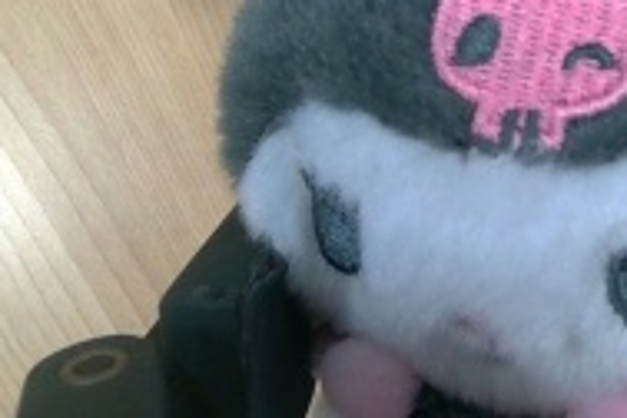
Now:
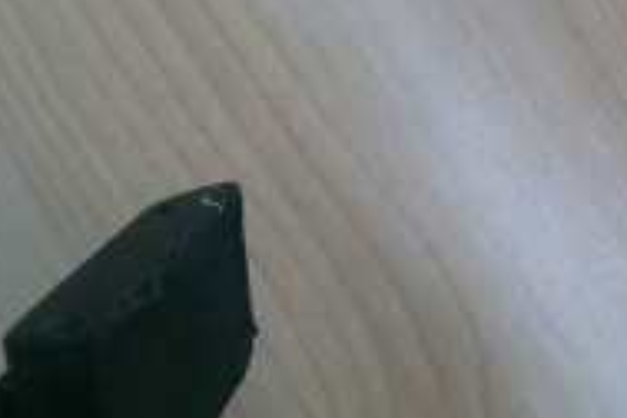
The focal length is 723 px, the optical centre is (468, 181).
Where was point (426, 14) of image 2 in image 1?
hidden
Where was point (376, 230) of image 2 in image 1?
out of view
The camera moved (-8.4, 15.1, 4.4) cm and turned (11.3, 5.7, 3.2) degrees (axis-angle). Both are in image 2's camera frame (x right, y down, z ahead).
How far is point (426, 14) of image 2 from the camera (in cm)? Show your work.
Match in image 1: hidden, so can't triangulate
Depth by eye ≈ 21.8 cm
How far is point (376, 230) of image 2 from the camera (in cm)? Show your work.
Match in image 1: out of view, so can't triangulate
Depth by eye ≈ 20.4 cm
